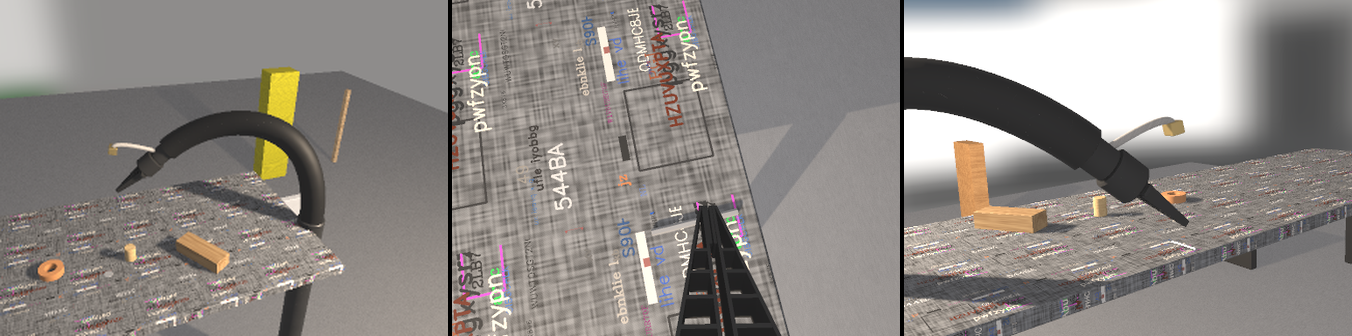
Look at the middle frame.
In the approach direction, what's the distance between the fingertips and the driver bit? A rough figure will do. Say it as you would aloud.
Two centimetres

